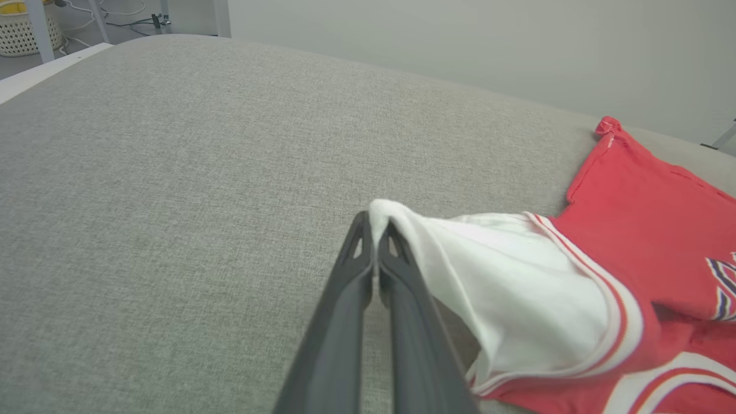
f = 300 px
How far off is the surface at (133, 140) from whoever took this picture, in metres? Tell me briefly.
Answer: The camera sees the surface at (133, 140) at a depth of 0.203 m.
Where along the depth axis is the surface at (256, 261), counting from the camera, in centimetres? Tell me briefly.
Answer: Along the camera's viewing axis, the surface at (256, 261) is 16.1 cm out.
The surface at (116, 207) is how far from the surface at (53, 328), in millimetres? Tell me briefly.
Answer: The surface at (53, 328) and the surface at (116, 207) are 68 mm apart.
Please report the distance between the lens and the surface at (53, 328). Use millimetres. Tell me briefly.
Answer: From where the picture was taken, the surface at (53, 328) is about 124 mm away.
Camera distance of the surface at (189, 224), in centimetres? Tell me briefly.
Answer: The estimated depth of the surface at (189, 224) from the camera is 16.7 cm.
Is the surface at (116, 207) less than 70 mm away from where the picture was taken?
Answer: No.
